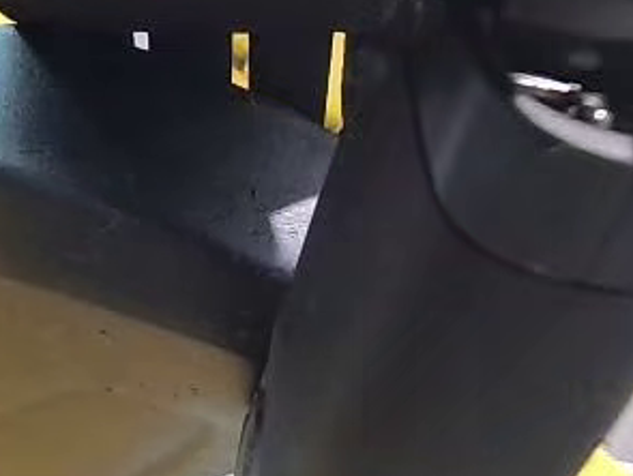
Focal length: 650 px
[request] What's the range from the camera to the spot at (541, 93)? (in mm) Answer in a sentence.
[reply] Looking through the camera, the spot at (541, 93) is about 63mm away.
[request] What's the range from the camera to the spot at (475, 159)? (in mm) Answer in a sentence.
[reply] Looking through the camera, the spot at (475, 159) is about 64mm away.
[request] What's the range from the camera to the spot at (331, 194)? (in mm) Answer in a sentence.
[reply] Looking through the camera, the spot at (331, 194) is about 81mm away.
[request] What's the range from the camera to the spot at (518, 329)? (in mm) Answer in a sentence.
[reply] Looking through the camera, the spot at (518, 329) is about 67mm away.
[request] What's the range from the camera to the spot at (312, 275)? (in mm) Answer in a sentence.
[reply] Looking through the camera, the spot at (312, 275) is about 85mm away.
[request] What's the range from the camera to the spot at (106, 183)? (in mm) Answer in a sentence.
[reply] Looking through the camera, the spot at (106, 183) is about 85mm away.
